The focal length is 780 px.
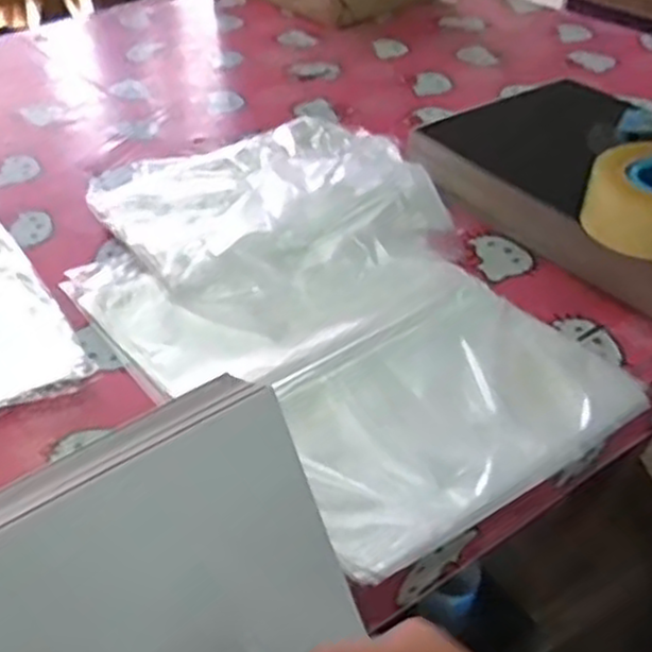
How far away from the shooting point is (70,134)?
1.080 m

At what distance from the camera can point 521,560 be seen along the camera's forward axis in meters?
1.494

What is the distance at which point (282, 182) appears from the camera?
849 mm

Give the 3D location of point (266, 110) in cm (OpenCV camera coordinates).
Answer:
(-9.1, -30.4, 117.3)

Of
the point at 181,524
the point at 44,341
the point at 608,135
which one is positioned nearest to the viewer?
the point at 181,524

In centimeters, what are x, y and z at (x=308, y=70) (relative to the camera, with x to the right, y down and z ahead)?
(-3.2, -38.3, 125.8)

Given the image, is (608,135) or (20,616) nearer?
(20,616)

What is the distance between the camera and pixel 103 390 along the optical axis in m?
0.684

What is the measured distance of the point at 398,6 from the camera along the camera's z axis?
1.416 meters

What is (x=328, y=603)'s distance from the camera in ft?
1.477

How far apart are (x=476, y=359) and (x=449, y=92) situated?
0.612 metres

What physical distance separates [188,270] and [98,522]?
0.387m

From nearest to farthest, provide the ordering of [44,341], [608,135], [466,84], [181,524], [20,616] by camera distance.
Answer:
1. [20,616]
2. [181,524]
3. [44,341]
4. [608,135]
5. [466,84]

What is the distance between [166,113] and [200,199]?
0.299 m

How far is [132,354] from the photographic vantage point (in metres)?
0.710

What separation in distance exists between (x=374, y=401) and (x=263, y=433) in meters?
0.222

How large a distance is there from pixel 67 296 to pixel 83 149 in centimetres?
35.4

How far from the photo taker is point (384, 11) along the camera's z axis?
4.625 feet

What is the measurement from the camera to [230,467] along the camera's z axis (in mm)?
449

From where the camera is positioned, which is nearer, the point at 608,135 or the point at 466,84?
the point at 608,135

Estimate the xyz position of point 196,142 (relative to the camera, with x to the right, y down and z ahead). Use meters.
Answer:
(-0.175, -0.241, 1.074)

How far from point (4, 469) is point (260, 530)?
28.9 centimetres
